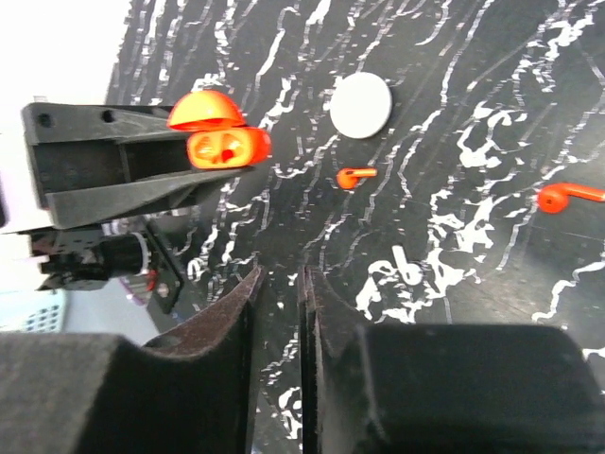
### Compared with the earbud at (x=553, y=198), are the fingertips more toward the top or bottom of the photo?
bottom

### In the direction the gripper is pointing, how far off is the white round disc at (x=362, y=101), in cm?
about 17.7 cm

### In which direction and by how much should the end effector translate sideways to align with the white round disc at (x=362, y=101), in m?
right by 0.057 m

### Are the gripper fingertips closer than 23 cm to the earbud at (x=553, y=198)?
yes

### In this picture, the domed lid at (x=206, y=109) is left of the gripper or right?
left

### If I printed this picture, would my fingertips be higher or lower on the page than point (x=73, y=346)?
higher

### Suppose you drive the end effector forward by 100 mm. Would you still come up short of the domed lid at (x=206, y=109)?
no

